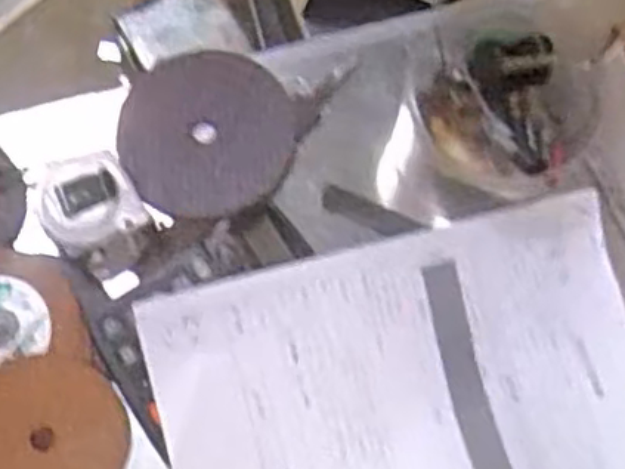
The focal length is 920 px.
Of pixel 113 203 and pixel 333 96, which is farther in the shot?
pixel 333 96

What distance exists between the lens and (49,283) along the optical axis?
1.910 ft

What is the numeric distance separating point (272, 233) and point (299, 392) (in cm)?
10.3

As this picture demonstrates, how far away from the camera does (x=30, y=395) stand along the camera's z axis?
22.16 inches

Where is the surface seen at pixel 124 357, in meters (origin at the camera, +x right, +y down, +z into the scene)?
(-0.115, 0.075, 0.559)

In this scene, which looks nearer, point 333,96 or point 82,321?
point 82,321

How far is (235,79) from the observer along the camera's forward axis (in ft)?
2.08

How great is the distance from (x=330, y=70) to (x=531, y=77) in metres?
0.14

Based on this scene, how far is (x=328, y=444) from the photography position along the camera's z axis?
1.812 feet

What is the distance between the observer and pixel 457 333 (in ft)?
1.85

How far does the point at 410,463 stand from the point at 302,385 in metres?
0.08

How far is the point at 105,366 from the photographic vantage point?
570mm

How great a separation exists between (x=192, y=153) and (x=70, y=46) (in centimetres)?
74.4

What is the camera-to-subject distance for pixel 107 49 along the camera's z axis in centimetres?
129.0

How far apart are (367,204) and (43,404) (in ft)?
0.80

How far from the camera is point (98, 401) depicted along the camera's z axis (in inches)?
22.15

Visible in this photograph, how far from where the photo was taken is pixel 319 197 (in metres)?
0.62

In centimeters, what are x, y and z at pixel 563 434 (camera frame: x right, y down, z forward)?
(15.2, 12.2, 57.6)

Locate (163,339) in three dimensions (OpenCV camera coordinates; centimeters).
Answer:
(-8.6, 6.0, 52.3)

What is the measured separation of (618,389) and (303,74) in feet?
0.95
